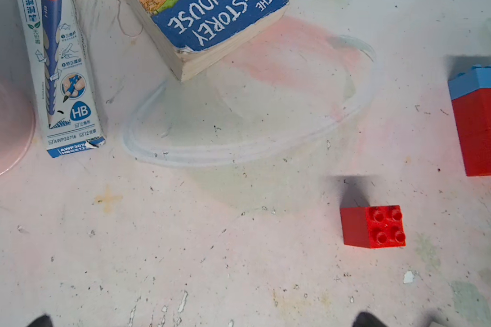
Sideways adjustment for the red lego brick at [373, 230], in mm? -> Around 140 millimeters to the right.
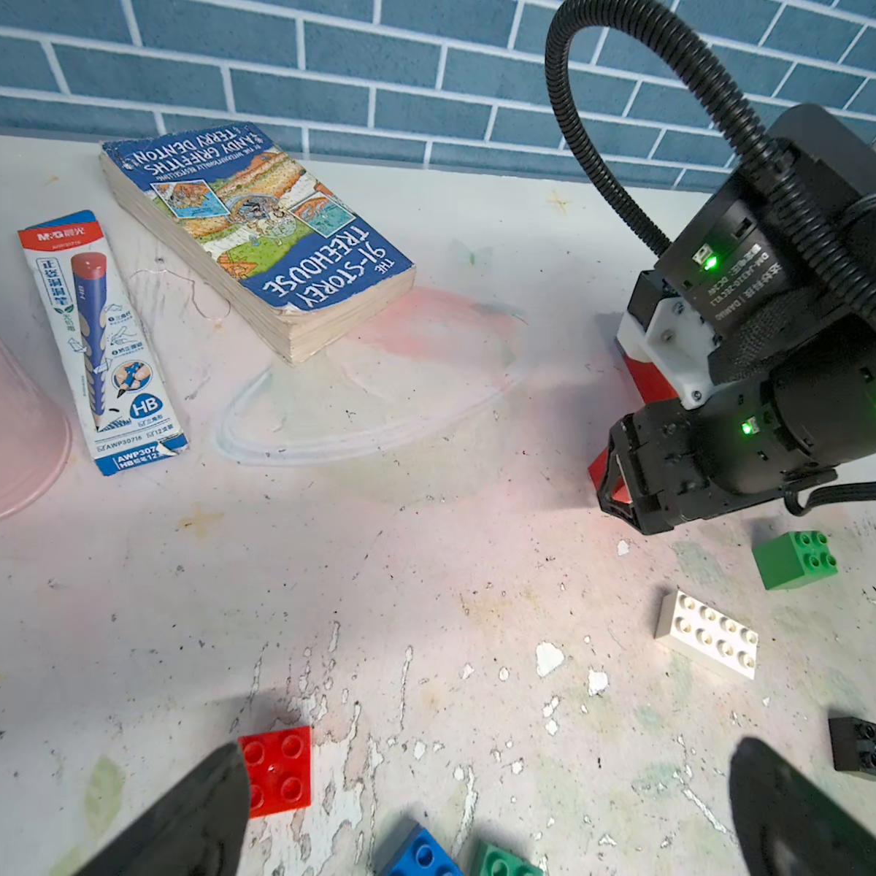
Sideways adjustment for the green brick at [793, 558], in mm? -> Around 222 millimeters to the right.
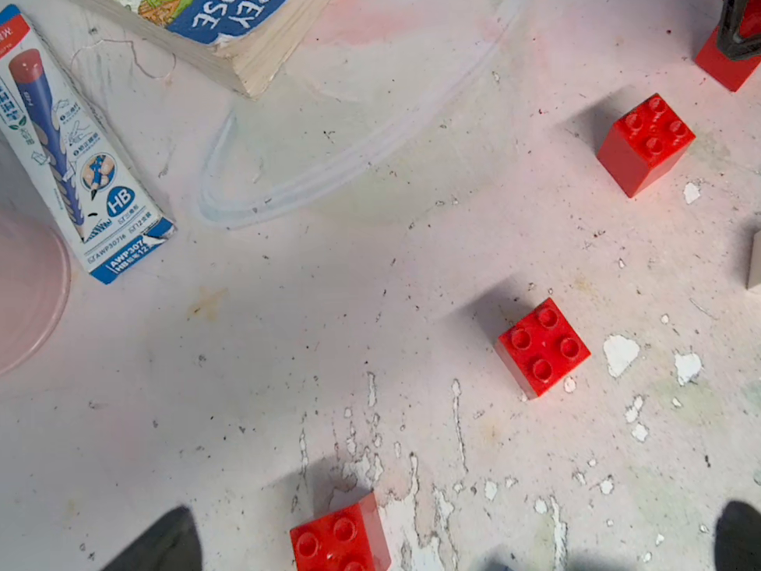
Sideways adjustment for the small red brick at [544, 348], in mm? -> Around 41 millimeters to the right.
